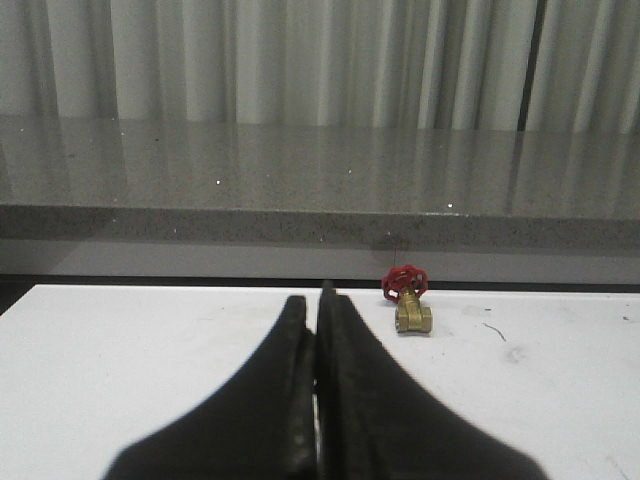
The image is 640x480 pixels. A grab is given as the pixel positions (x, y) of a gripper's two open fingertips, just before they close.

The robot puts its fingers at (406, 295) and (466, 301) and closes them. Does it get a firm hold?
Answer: No

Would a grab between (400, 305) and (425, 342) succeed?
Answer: No

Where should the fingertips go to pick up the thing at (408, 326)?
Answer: [[376, 311], [449, 321]]

